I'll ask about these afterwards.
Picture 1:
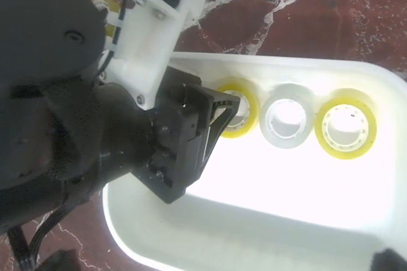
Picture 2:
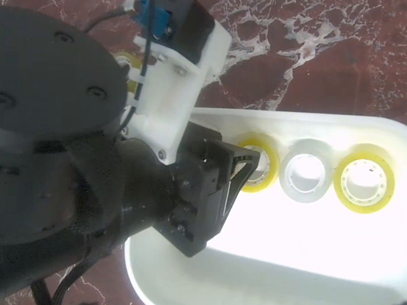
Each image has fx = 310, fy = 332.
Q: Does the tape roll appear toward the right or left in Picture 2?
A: right
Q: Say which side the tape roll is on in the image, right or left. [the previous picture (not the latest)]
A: right
